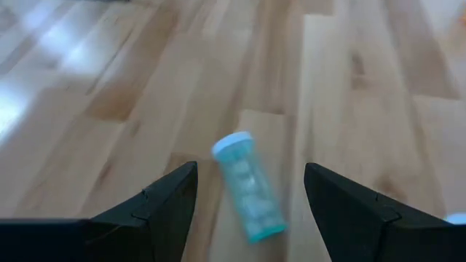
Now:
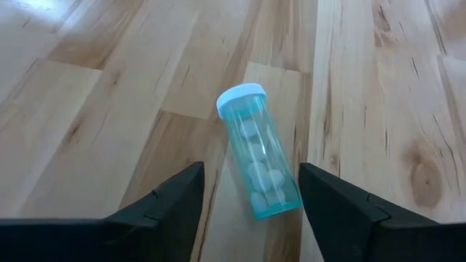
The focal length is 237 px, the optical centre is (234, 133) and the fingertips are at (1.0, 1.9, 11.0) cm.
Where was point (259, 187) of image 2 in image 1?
[252, 215]
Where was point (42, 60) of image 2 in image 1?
[79, 116]
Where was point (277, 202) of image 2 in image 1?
[267, 226]
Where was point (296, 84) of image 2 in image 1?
[282, 126]
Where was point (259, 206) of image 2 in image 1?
[252, 230]
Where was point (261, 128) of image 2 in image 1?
[251, 168]
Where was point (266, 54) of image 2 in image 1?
[258, 101]
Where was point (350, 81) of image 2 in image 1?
[329, 120]
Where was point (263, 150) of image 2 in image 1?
[254, 185]
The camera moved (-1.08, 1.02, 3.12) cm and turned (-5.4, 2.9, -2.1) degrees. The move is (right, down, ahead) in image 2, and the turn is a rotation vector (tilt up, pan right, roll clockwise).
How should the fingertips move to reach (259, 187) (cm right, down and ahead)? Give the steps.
Same point in image 1: (252, 215)
Lens distortion: small
With the camera's turn undone = (252, 215) rotated by (5.4, -2.9, 2.1) degrees = (237, 191)
Disparity in x = 237 - 259 = -22 px
Pixels from centre = 237 - 234 = 3 px
Depth = (focal length * move right - pixels from centre * move ahead) / disparity = (237 * (-1.08) - 3 * 3.12) / (-22) = (-255.96 - 9.36) / (-22) = -265.32 / (-22) = 12.1 cm
Right of the camera = (x - centre x) * depth / focal length = (259 - 234) * 12.1 / 237 = 1.3 cm
Down from the camera = (y - centre y) * depth / focal length = (187 - 133) * 12.1 / 237 = 2.8 cm
From the fingertips = (right, down, depth) - fingertips = (1.3, 2.8, 12.1) - (1.0, 1.9, 11.0) = (0.3, 0.9, 1.1) cm
Between the fingers? maybe
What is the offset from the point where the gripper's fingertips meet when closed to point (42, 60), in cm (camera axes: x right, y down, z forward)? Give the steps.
Same point in image 1: (79, 116)
Lens distortion: small
With the camera's turn undone = (79, 116) rotated by (5.4, -2.9, 2.1) degrees = (60, 86)
Disparity in y = 86 - 60 = 26 px
Pixels from centre = 86 - 133 = -47 px
Depth = (focal length * move down - pixels from centre * move ahead) / disparity = (237 * 1.02 - (-47) * 3.12) / 26 = (241.74 - (-146.64)) / 26 = 388.38 / 26 = 14.9 cm
Right of the camera: about -12.3 cm
Down from the camera: about -4.7 cm
From the fingertips = (right, down, depth) - fingertips = (-12.3, -4.7, 14.9) - (1.0, 1.9, 11.0) = (-13.3, -6.6, 3.9) cm
Between the fingers? no
